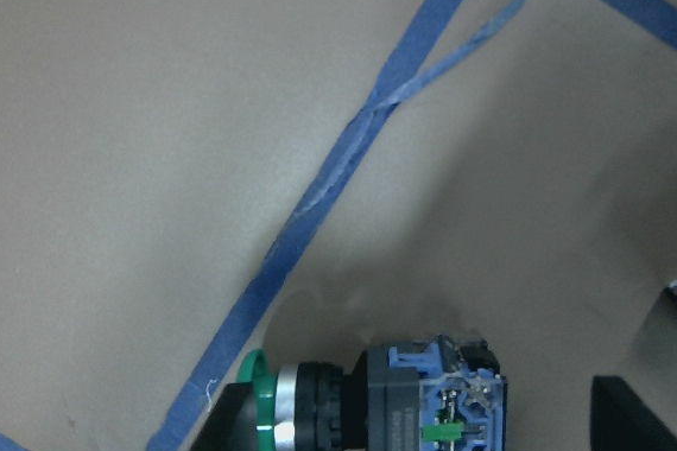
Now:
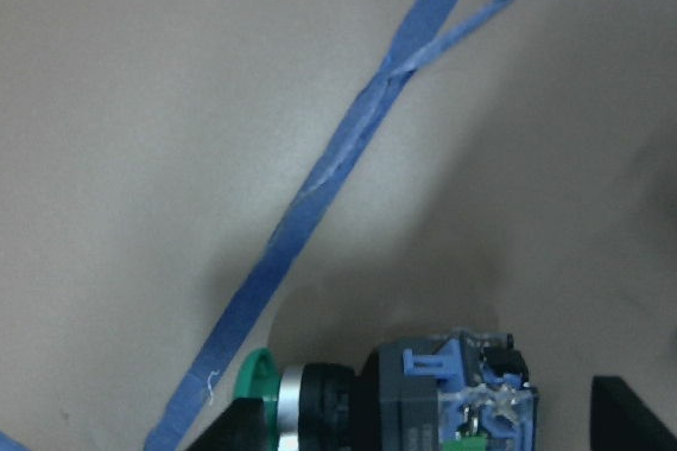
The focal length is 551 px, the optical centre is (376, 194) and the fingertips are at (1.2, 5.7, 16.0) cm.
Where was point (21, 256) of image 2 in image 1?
[35, 272]
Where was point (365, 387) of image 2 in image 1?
[355, 380]
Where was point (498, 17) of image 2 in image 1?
[471, 57]
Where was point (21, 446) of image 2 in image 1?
out of view
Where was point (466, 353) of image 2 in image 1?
[444, 351]
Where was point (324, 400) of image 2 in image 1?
[317, 390]
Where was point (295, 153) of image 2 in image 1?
[290, 177]
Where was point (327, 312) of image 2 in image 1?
[319, 321]
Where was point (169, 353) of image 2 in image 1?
[171, 362]
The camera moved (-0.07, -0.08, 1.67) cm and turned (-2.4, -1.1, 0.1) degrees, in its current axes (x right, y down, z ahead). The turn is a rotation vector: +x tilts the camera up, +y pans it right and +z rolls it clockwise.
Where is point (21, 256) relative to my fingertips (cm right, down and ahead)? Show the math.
Same point in image 1: (35, 272)
Lens distortion: small
Corrected for the turn = (35, 272) rotated by (2.4, 1.1, -0.1) degrees = (51, 248)
Disparity in x = 51 - 21 = 30 px
Pixels from centre = 51 - 376 = -325 px
Depth = (focal length * move right - pixels from centre * move ahead) / disparity = (551 * (-0.07) - (-325) * 1.67) / 30 = (-38.57 - (-542.75)) / 30 = 504.18 / 30 = 16.8 cm
Right of the camera = (x - centre x) * depth / focal length = (21 - 376) * 16.8 / 551 = -10.8 cm
Down from the camera = (y - centre y) * depth / focal length = (256 - 194) * 16.8 / 551 = 1.9 cm
Offset = (right, down, depth) - fingertips = (-10.8, 1.9, 16.8) - (1.2, 5.7, 16.0) = (-12.0, -3.8, 0.8) cm
Between the fingers? no
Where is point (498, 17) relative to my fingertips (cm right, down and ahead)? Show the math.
Same point in image 1: (471, 57)
Lens distortion: small
Corrected for the turn = (471, 57) rotated by (2.4, 1.1, -0.1) degrees = (483, 32)
Disparity in x = 483 - 498 = -15 px
Pixels from centre = 483 - 376 = 107 px
Depth = (focal length * move right - pixels from centre * move ahead) / disparity = (551 * (-0.07) - 107 * 1.67) / (-15) = (-38.57 - 178.69) / (-15) = -217.26 / (-15) = 14.5 cm
Right of the camera = (x - centre x) * depth / focal length = (498 - 376) * 14.5 / 551 = 3.2 cm
Down from the camera = (y - centre y) * depth / focal length = (17 - 194) * 14.5 / 551 = -4.7 cm
Offset = (right, down, depth) - fingertips = (3.2, -4.7, 14.5) - (1.2, 5.7, 16.0) = (2.0, -10.4, -1.5) cm
Between the fingers? no
